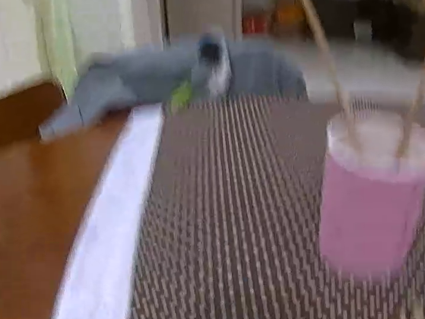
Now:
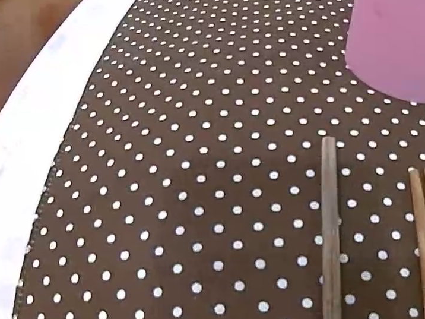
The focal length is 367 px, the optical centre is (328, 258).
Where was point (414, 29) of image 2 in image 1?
[367, 242]
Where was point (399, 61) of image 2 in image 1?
[359, 261]
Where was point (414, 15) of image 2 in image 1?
[365, 233]
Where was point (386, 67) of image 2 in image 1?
[352, 265]
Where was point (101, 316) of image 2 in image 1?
out of view
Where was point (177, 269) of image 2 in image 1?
out of view
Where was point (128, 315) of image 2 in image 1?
out of view
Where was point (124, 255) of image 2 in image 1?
out of view
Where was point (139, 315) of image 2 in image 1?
out of view
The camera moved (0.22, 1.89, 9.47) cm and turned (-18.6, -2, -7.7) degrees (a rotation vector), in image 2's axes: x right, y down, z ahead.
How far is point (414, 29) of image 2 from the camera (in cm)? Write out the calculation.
Match in image 1: (367, 242)
Lens distortion: too large to triangulate
Estimated depth ≈ 14.3 cm
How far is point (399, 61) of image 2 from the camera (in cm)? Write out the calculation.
Match in image 1: (359, 261)
Lens distortion: too large to triangulate
Estimated depth ≈ 16.2 cm
